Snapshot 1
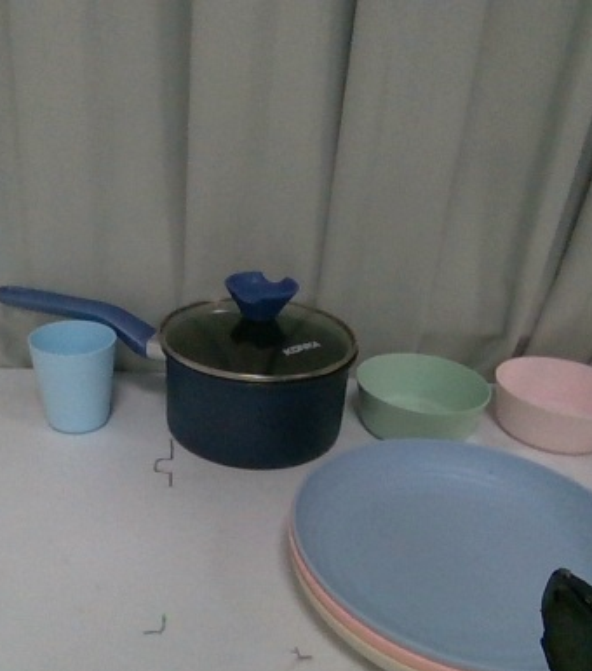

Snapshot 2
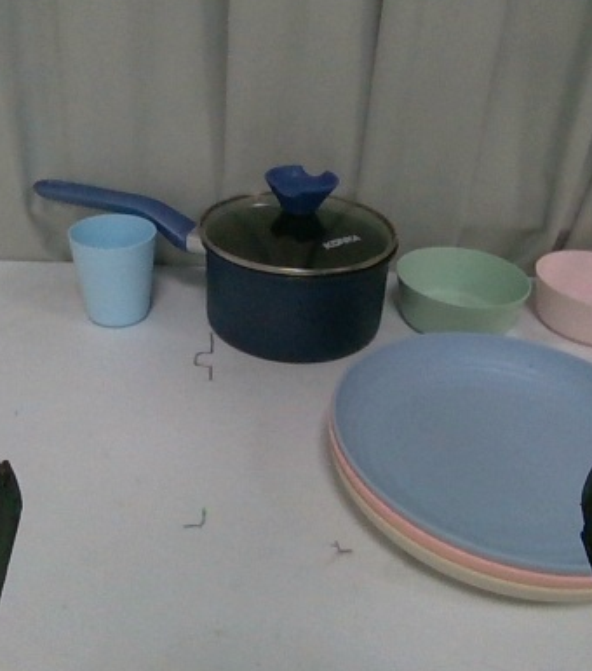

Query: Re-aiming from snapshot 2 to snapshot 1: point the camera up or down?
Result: up
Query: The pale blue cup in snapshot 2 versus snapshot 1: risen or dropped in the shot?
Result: risen
